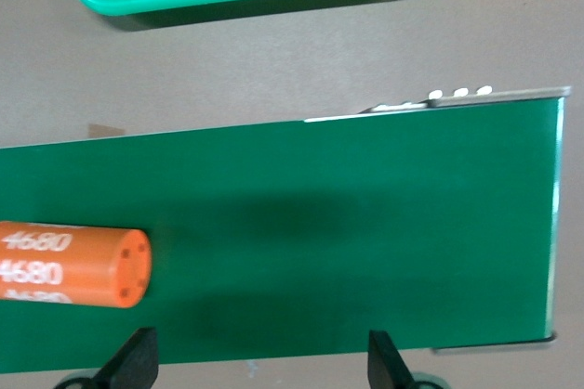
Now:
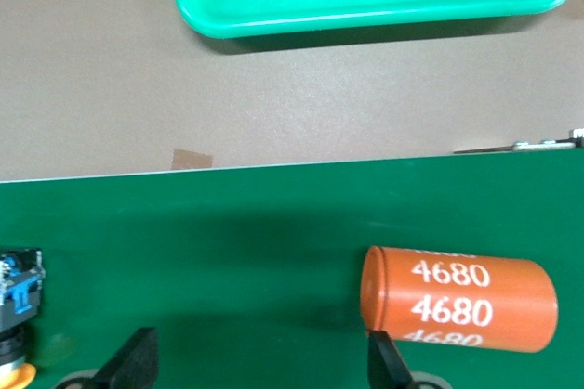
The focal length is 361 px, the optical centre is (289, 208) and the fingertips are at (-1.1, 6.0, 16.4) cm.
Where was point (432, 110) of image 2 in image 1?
[326, 77]
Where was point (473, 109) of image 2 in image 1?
[365, 75]
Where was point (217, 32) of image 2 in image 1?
[111, 9]
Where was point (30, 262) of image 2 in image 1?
out of view
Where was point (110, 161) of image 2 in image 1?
[29, 136]
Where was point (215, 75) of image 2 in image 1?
[120, 52]
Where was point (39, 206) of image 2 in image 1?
out of view
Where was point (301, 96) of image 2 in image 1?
[202, 69]
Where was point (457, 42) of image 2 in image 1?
[347, 11]
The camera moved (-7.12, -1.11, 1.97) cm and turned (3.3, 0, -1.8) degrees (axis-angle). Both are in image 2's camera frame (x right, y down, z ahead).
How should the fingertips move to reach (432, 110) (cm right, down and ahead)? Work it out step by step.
In image 1: (326, 77)
Lens distortion: small
Without the rotation = (326, 77) rotated by (-3.3, 0, 1.8) degrees = (329, 101)
Parallax in x = 329 - 432 = -103 px
Pixels from centre = 329 - 289 = 40 px
Depth = (focal length · move right - pixels from centre · move ahead) / parallax = (361 · (-7.12) - 40 · 1.97) / (-103) = (-2570.32 - 78.8) / (-103) = -2649.12 / (-103) = 25.7 cm
Right of the camera ≈ 10.3 cm
Down from the camera ≈ -7.1 cm
Offset = (right, down, depth) - fingertips = (10.3, -7.1, 25.7) - (-1.1, 6.0, 16.4) = (11.4, -13.1, 9.3) cm
Is that point where the fingertips would close? no
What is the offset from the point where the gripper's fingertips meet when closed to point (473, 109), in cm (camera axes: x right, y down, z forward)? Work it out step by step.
In image 1: (365, 75)
Lens distortion: small
Without the rotation = (365, 75) rotated by (-3.3, 0, 1.8) degrees = (367, 101)
Parallax in x = 367 - 473 = -106 px
Pixels from centre = 367 - 289 = 78 px
Depth = (focal length · move right - pixels from centre · move ahead) / parallax = (361 · (-7.12) - 78 · 1.97) / (-106) = (-2570.32 - 153.66) / (-106) = -2723.98 / (-106) = 25.7 cm
Right of the camera ≈ 13.2 cm
Down from the camera ≈ -7.2 cm
Offset = (right, down, depth) - fingertips = (13.2, -7.2, 25.7) - (-1.1, 6.0, 16.4) = (14.3, -13.2, 9.3) cm
Is that point where the fingertips would close? no
